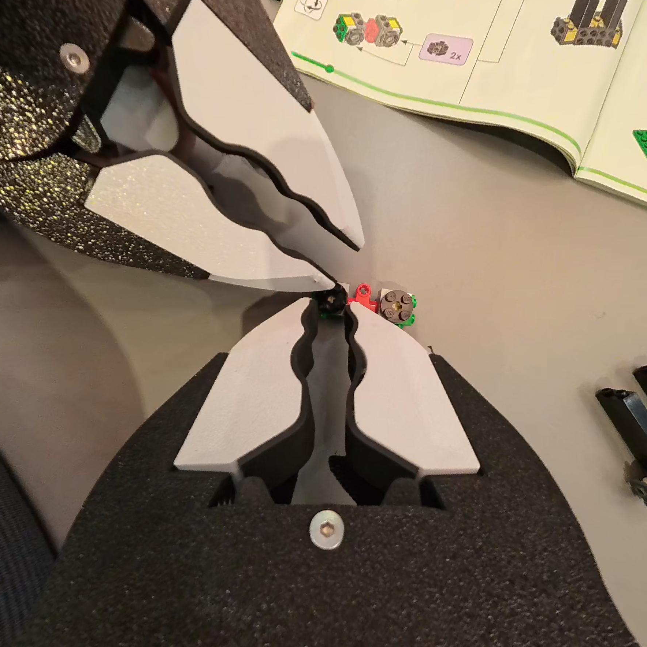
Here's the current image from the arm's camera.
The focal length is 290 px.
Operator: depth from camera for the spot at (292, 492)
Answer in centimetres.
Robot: About 16.1cm
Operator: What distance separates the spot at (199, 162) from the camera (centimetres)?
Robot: About 17.0cm
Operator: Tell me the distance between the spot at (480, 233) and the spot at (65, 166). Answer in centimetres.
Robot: About 18.0cm
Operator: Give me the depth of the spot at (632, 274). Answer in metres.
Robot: About 0.161m
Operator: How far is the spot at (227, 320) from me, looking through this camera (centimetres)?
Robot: About 16.6cm
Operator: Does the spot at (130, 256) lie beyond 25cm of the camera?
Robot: No
